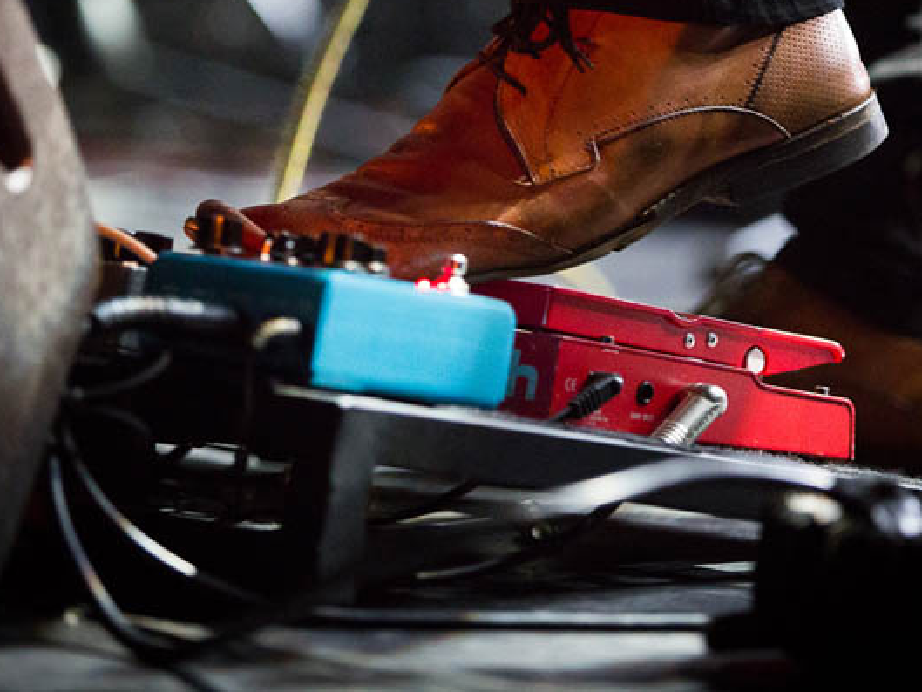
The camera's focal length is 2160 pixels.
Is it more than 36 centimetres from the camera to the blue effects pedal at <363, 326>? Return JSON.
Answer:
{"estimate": true}
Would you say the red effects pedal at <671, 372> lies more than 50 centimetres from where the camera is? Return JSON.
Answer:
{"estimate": true}
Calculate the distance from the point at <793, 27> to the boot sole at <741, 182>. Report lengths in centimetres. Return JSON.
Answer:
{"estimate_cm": 7.6}
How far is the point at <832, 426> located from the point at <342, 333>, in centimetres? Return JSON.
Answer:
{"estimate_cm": 30.5}
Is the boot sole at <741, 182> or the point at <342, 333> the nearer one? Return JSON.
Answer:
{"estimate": "point at <342, 333>"}
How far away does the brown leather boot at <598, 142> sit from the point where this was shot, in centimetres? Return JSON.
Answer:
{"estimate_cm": 89.2}
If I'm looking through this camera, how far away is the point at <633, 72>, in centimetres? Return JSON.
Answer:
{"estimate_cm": 89.5}
